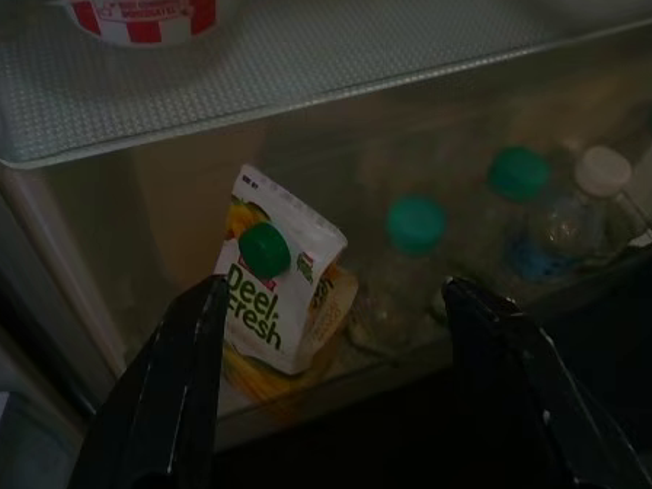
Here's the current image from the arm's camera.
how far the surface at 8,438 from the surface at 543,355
23.9 in
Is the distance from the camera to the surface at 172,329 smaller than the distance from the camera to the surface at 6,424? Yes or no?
Yes
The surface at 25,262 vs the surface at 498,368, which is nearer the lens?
The surface at 498,368
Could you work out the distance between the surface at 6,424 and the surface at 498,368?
23.0 in
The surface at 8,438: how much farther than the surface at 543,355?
18.8 in
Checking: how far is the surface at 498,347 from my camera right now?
3.5 in
